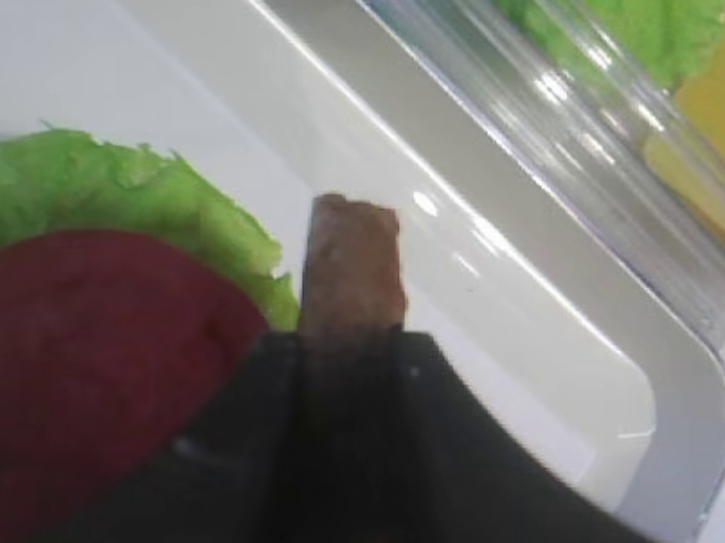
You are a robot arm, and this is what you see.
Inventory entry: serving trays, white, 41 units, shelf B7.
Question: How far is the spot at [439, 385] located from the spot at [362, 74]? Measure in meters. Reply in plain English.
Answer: Somewhere around 0.171 m.

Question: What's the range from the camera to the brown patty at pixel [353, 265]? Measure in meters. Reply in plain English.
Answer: It's roughly 0.130 m from the lens.

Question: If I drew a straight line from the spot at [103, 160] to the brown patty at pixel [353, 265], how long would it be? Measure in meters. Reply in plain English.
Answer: 0.099 m

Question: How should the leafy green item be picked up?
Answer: Gently, so it doesn't tear or crush

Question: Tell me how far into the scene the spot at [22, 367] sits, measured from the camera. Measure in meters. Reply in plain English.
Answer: Roughly 0.188 m.

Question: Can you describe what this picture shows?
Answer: A dark gripper holds a brown piece above a white tray with a lettuce leaf and a dark red round item, next to a clear container holding something green and something yellow.

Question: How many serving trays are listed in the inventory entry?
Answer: 41 units

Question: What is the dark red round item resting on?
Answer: A green lettuce leaf

